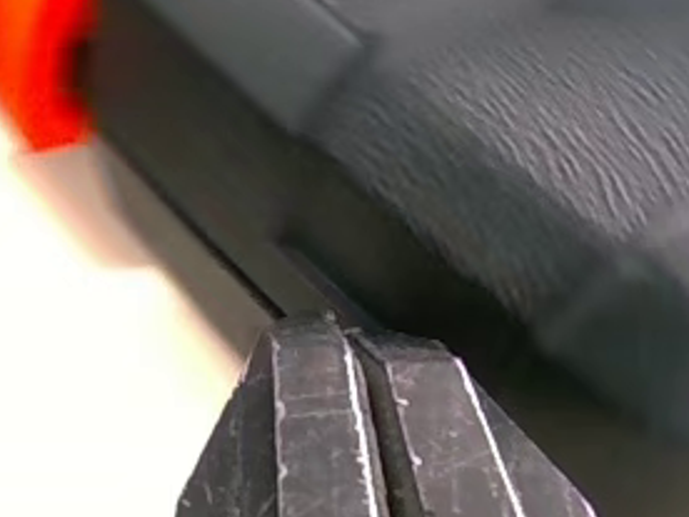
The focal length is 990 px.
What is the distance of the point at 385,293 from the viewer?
0.117 m

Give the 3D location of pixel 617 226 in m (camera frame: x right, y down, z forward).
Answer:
(0.027, -0.003, 0.102)

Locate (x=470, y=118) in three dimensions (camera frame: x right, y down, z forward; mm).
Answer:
(14, -16, 114)

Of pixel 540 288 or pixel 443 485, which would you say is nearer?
pixel 443 485

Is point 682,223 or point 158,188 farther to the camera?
point 158,188

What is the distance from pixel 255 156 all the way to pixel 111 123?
1.34 inches

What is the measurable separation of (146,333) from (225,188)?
1.00 inches

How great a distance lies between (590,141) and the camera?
0.367 feet

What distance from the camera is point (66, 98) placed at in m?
0.155

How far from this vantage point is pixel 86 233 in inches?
6.09

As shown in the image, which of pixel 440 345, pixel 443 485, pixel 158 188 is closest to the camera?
pixel 443 485

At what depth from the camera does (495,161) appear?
110 mm

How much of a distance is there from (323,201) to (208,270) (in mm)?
33

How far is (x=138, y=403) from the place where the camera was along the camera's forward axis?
13.7 centimetres

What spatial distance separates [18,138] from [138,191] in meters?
0.021

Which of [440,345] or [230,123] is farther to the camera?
[230,123]

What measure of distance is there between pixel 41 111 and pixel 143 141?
0.065 ft

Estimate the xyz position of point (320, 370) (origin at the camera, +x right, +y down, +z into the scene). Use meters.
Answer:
(-0.002, 0.010, 0.085)

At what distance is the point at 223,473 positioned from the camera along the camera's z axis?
0.073 metres

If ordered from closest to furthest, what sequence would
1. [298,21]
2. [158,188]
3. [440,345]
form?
[440,345], [298,21], [158,188]

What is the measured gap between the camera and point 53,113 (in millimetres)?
156

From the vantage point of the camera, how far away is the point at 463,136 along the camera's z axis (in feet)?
0.369
